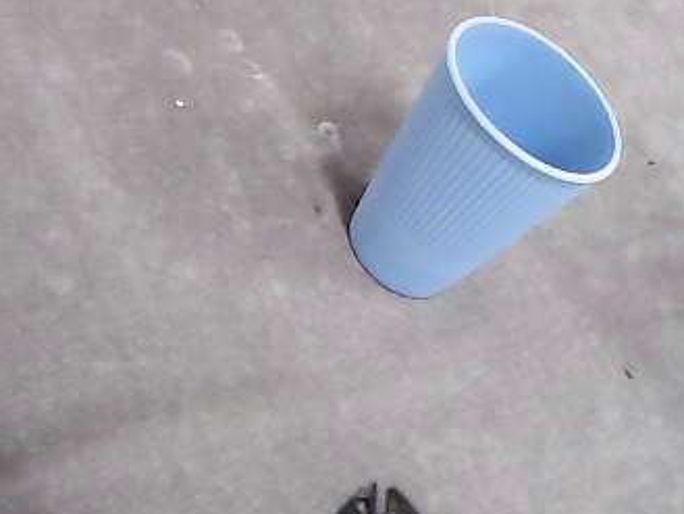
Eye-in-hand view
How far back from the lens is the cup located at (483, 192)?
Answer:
0.357 metres.
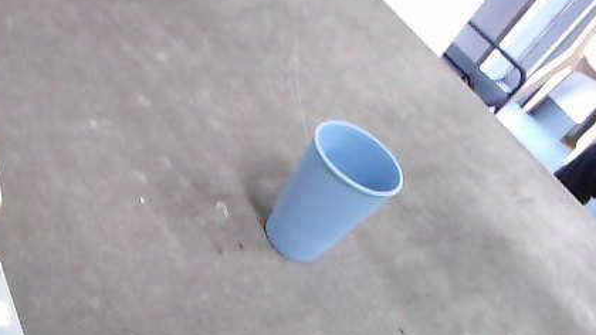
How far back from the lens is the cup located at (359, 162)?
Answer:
0.536 metres.
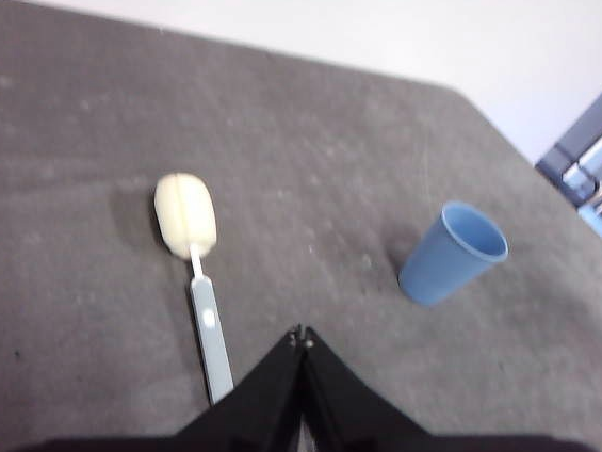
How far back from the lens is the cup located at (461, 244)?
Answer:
0.482 metres.
